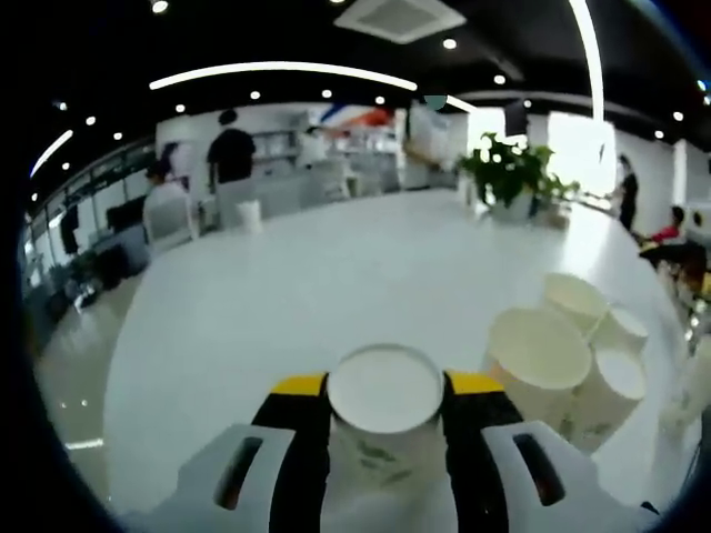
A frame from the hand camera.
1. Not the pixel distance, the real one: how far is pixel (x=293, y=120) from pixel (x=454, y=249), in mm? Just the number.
4894
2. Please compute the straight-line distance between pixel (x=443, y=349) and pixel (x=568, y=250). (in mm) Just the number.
506
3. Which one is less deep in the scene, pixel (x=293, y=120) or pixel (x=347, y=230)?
pixel (x=347, y=230)
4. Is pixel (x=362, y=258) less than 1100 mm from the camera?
Yes
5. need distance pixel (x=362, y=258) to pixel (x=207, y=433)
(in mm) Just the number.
370
